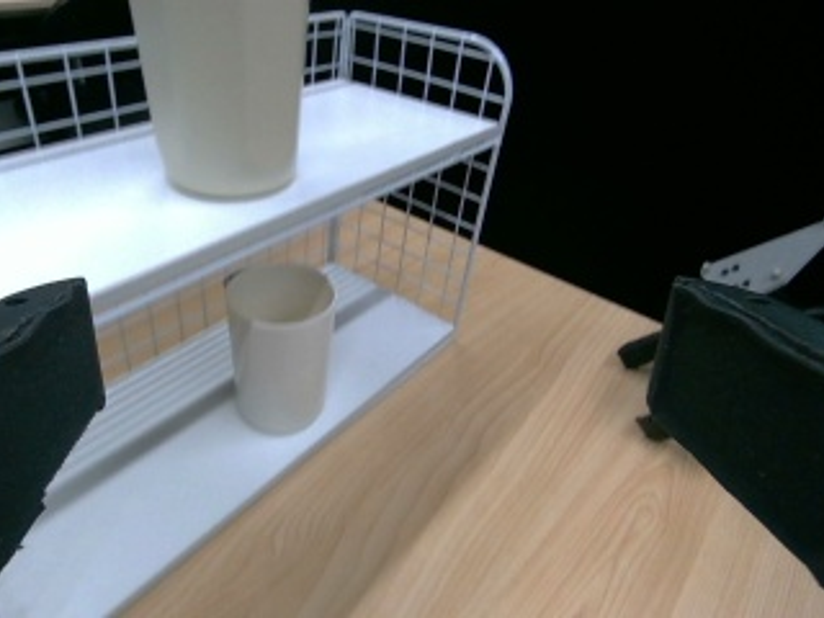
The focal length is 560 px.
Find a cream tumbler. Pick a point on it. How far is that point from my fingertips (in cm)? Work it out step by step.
Where the fingertips would meet: pixel (385, 341), depth ≈ 11.2 cm
Cream tumbler: pixel (220, 45), depth ≈ 23.5 cm
Forward = object depth - fingertip depth = 23.5 - 11.2 = 12.3 cm
Right of the fingertips ≈ -5.8 cm
Down from the fingertips ≈ -11.8 cm
Total distance = √(forward² + right² + down²) = √(12.3² + (-5.8)² + (-11.8)²) = 18.0 cm
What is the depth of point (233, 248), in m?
0.260
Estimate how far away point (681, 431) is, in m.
0.085
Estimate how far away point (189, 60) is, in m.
0.241
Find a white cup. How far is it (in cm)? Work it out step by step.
Position in the image: (279, 294)
Opposite edges: (280, 266), (280, 433)
Size in the image = 433 - 266 = 167 px
Real size ≈ 11.5 cm
Distance = focal length · real size / size in the image = 560 · 11.5 / 167 = 38.6 cm
